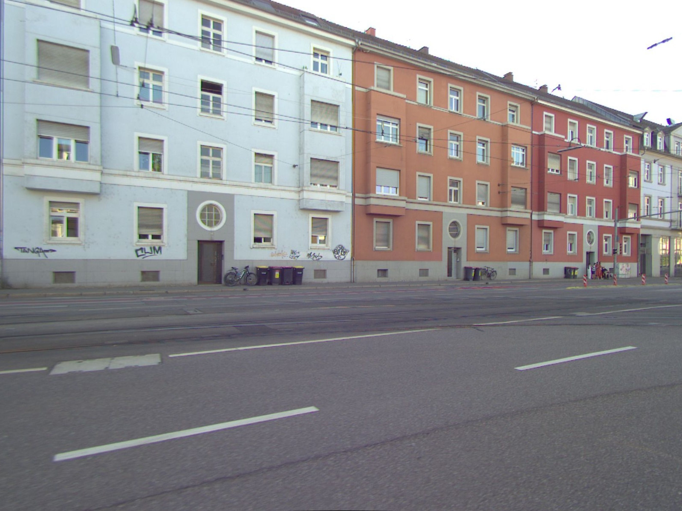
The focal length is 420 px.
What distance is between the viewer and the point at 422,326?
8740 mm

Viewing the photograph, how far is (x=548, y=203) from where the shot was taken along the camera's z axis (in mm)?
37096

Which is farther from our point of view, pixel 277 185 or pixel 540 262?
pixel 540 262

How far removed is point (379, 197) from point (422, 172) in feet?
15.5

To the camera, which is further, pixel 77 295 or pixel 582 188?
pixel 582 188

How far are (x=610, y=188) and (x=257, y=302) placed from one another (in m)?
43.1

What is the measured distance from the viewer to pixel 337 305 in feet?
41.6

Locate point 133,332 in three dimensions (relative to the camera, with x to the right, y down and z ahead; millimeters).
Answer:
(-3803, 1356, 7720)

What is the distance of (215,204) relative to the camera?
23013mm

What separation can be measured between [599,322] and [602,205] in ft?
130

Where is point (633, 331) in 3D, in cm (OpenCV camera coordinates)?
(574, 143, 818)

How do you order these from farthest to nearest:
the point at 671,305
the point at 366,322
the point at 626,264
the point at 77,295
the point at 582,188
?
the point at 626,264
the point at 582,188
the point at 77,295
the point at 671,305
the point at 366,322

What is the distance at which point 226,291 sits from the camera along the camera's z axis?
66.2 feet

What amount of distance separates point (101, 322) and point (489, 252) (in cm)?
3038

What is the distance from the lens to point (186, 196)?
72.9 ft

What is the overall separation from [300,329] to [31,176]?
56.2ft

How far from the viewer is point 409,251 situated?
29.7m

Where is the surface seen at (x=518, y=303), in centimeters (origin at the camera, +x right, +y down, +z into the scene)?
(572, 148, 1344)

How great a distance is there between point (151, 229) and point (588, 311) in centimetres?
1960

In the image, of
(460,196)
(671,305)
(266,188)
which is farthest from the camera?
(460,196)

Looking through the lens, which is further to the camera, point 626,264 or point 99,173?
point 626,264

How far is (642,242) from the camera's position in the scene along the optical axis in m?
47.1

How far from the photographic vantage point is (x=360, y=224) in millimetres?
27760
